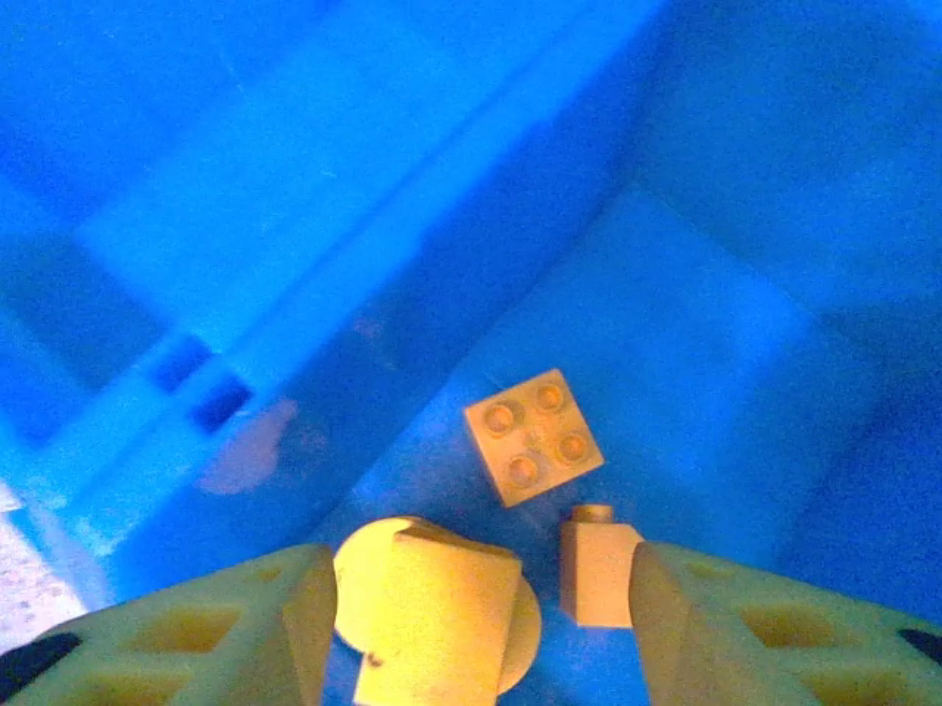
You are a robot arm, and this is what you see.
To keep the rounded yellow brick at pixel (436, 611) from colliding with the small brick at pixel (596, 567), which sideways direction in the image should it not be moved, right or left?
right

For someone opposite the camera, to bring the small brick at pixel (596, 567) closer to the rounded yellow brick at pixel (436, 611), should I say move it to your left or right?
right

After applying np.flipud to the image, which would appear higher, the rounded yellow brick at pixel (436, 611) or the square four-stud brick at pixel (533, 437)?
the rounded yellow brick

